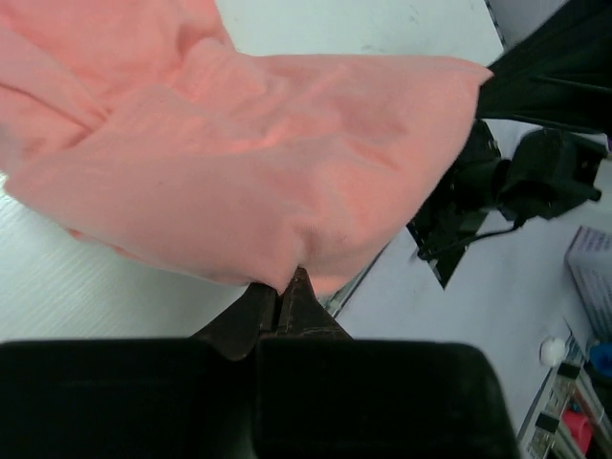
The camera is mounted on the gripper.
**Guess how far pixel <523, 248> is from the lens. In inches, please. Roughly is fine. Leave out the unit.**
23

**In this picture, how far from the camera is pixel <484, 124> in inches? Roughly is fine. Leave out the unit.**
20

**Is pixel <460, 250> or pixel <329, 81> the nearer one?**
pixel <329, 81>

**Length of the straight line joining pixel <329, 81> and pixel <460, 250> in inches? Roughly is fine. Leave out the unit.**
14

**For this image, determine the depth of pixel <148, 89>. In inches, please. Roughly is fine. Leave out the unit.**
10

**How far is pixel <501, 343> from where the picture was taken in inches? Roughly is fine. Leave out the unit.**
23

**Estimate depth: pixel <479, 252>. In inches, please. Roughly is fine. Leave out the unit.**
21

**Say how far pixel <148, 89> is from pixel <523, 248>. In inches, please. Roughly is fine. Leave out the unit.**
23

